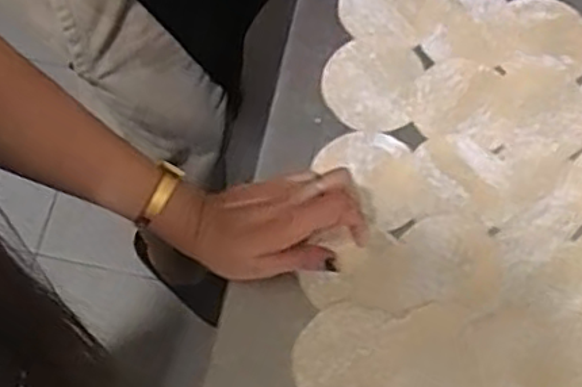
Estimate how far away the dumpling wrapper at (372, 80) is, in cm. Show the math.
Edges: (321, 72), (423, 72)
Real size ≈ 8.2 cm
Size in pixels = 423 - 321 = 102 px
Focal length ≈ 770 px
Depth = focal length × real size / size in pixels = 770 × 8.2 / 102 = 61.9 cm
